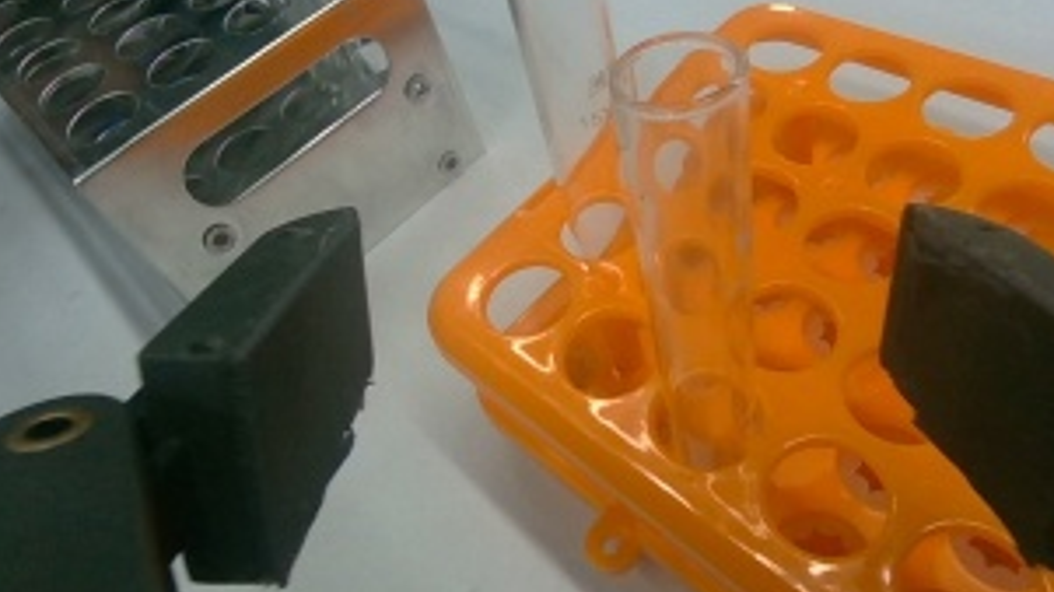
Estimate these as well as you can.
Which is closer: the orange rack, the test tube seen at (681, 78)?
test tube
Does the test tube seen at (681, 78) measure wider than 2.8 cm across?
No
